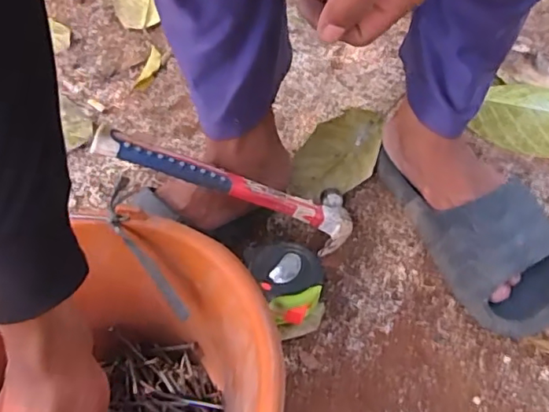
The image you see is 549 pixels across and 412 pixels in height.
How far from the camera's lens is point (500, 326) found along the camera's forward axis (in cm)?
51.1

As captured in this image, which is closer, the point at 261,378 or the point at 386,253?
the point at 261,378

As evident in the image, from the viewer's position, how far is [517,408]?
49.6 centimetres

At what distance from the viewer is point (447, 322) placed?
55.0cm

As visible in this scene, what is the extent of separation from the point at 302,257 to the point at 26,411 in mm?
282

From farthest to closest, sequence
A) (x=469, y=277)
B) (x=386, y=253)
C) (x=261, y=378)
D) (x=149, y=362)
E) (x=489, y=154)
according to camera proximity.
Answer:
(x=489, y=154) > (x=386, y=253) > (x=469, y=277) > (x=149, y=362) > (x=261, y=378)

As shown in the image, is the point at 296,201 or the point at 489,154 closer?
the point at 296,201

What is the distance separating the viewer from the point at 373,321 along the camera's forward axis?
55.6cm

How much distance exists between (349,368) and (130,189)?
331 millimetres

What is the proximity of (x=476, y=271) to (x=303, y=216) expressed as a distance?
0.568 ft

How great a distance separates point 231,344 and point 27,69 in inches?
9.42

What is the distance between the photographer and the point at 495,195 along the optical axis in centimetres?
56.3

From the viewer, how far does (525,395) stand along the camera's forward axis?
502 millimetres

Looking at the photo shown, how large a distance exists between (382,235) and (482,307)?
13.4 centimetres

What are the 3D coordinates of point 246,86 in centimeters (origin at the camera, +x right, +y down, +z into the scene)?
(-2.6, -11.1, 53.0)

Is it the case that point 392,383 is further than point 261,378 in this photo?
Yes

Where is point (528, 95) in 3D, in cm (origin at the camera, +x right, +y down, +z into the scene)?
(31.8, -13.8, 71.3)

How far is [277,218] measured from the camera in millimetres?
634

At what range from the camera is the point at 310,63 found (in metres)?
0.787

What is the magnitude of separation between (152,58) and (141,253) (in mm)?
466

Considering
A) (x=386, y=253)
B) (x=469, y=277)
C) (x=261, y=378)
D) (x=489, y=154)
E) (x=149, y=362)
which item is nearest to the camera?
(x=261, y=378)

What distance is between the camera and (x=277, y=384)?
34.8cm

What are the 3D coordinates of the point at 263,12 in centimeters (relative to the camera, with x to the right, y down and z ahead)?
(-0.9, -16.7, 49.0)
